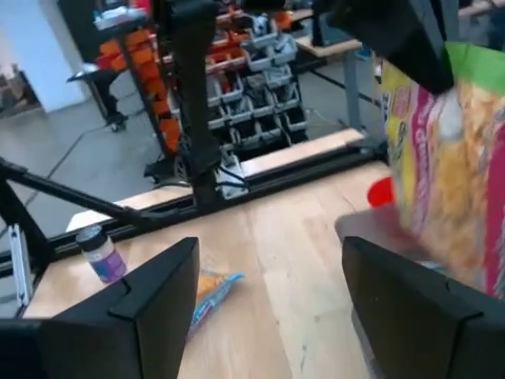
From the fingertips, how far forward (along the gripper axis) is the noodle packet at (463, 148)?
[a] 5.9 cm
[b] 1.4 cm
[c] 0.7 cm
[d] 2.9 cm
a
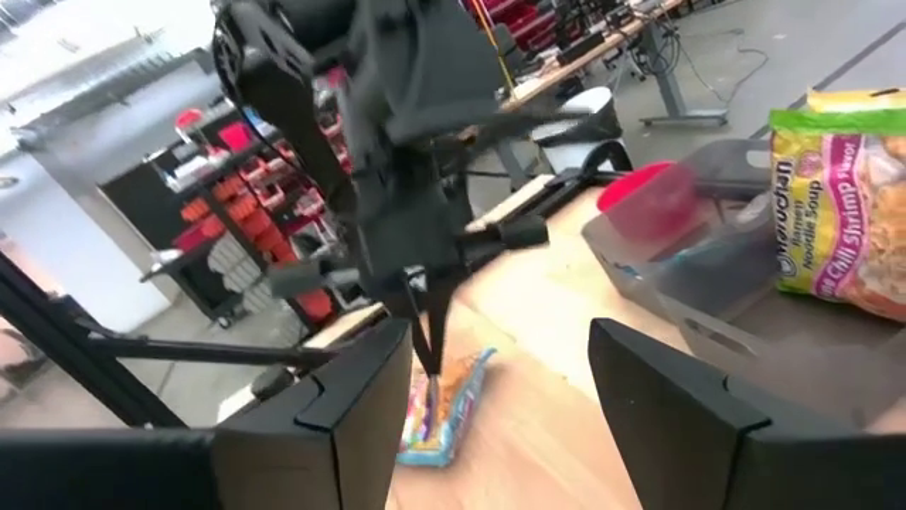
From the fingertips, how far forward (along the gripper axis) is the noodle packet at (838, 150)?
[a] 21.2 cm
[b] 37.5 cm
a
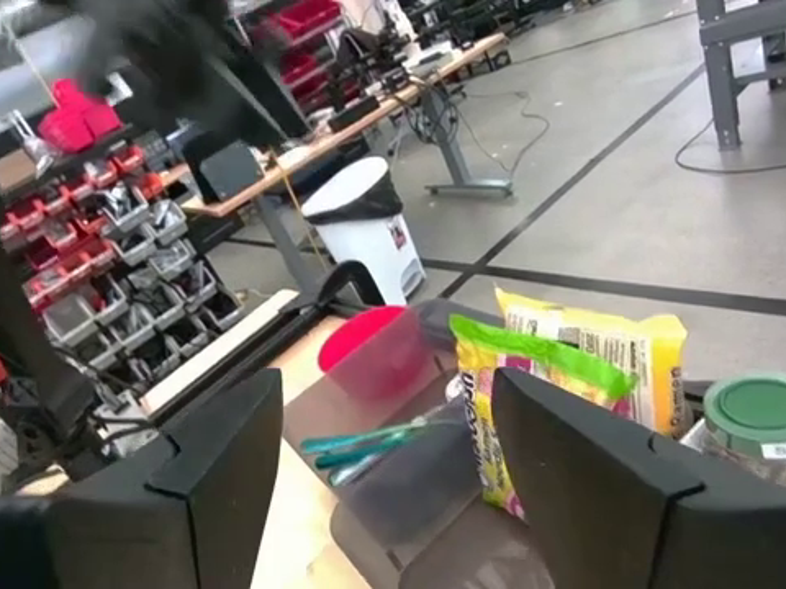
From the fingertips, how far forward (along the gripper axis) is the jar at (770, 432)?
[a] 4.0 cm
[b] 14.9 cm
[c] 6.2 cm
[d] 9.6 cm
d
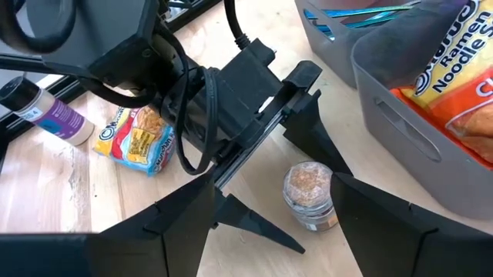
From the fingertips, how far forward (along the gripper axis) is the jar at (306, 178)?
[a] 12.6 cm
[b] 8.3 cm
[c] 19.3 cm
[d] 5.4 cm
d
